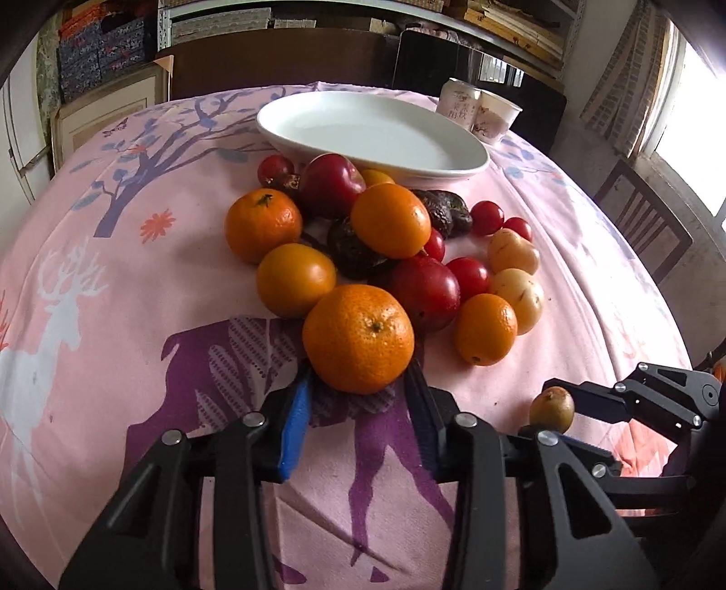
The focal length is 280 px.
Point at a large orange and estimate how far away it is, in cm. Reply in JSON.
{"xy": [356, 332], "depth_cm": 10.1}
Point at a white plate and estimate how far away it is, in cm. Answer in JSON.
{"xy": [404, 140], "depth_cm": 30.1}
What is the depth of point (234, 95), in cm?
35.2
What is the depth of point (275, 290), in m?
0.12
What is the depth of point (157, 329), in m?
0.12
